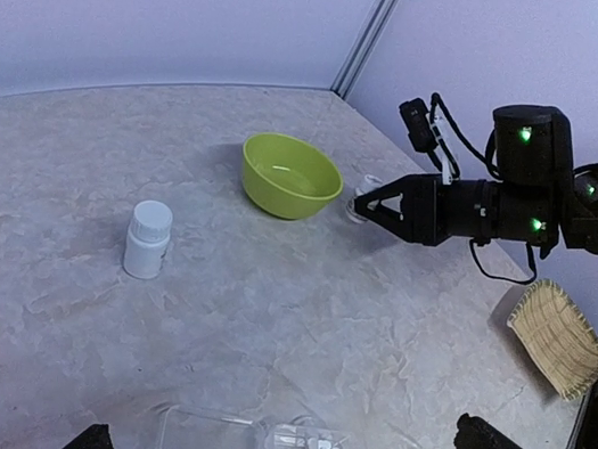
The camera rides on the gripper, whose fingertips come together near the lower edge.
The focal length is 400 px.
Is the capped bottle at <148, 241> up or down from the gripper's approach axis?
down

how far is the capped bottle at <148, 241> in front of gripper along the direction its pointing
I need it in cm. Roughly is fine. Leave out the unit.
19

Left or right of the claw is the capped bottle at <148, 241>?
left

